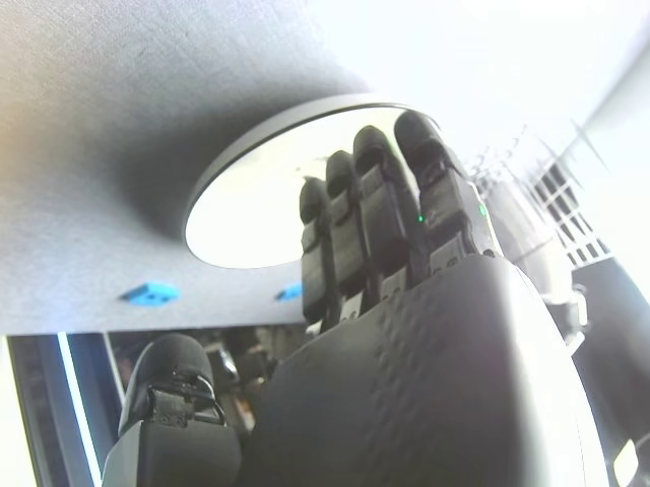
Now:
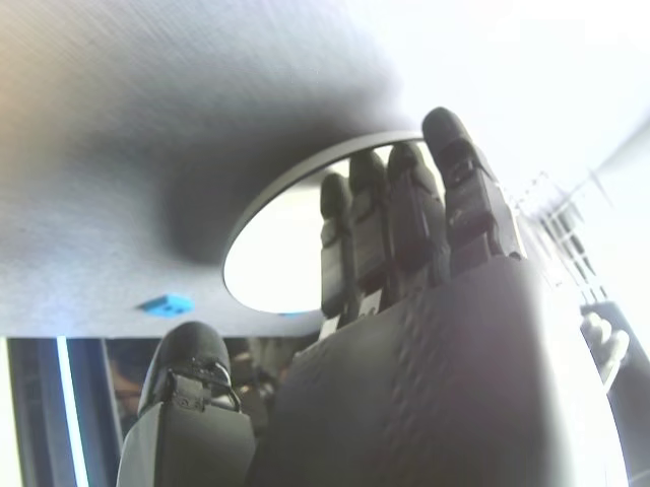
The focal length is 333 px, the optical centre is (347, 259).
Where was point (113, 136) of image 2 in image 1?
[36, 110]
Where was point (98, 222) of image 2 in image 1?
[49, 207]
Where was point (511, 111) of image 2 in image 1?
[473, 58]
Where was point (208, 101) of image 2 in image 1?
[128, 64]
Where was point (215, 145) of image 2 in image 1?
[150, 113]
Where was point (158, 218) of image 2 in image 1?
[113, 199]
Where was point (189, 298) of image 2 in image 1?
[172, 286]
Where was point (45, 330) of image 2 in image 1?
[28, 326]
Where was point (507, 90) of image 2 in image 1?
[463, 34]
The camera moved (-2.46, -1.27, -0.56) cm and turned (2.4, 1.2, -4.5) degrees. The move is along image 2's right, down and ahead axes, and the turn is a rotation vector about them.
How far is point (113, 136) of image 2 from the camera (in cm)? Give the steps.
In image 1: (36, 110)
Lens distortion: too large to triangulate
Depth ≈ 12.8 cm
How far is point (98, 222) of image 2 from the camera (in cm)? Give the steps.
In image 1: (49, 207)
Lens distortion: small
With the camera's turn undone = (49, 207) rotated by (-2.4, -1.2, 4.5) degrees = (43, 197)
Shift in x = 43 − 98 = -55 px
Pixels from centre = 43 − 347 = -304 px
Depth = (focal length × move right − pixels from centre × move ahead) / shift = (333 × (-2.46) − (-304) × (-0.56)) / (-55) = (-819.18 − 170.24) / (-55) = -989.42 / (-55) = 18.0 cm
